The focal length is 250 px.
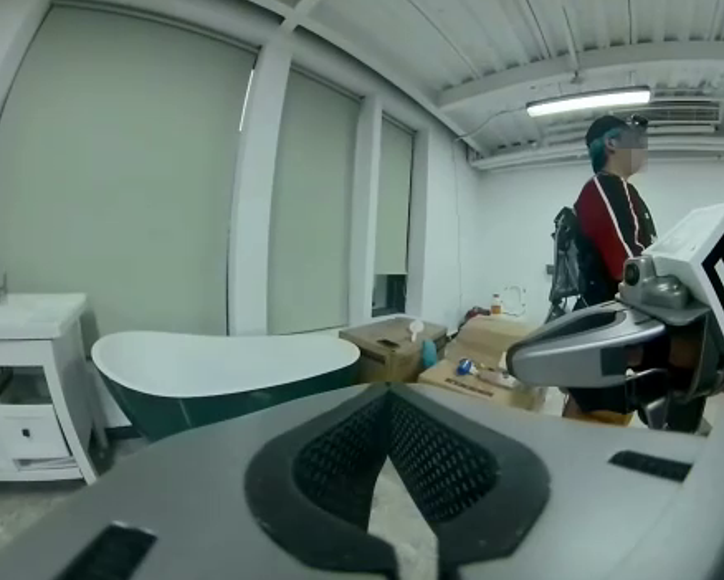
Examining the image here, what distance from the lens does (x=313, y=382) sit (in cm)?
108.7

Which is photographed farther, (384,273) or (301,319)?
(384,273)

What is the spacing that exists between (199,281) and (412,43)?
244.0 cm

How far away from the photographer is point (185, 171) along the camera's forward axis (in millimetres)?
1233

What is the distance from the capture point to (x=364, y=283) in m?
2.083

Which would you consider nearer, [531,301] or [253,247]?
[253,247]

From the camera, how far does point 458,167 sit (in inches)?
113.11

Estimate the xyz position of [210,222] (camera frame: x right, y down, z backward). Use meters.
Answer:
(-0.941, -0.397, -1.395)

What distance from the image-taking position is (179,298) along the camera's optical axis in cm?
134.3

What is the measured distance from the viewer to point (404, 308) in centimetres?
281.9

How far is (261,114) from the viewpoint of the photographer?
4.386 feet

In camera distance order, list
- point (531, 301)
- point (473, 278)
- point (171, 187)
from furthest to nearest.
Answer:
1. point (473, 278)
2. point (531, 301)
3. point (171, 187)

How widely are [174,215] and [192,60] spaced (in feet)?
3.376

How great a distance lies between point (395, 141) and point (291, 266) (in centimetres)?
173.5

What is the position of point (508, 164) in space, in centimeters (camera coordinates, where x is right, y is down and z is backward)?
(203.8, -173.3, -286.2)

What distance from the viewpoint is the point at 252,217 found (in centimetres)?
143.7

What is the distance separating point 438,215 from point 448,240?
358mm

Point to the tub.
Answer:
(222, 370)
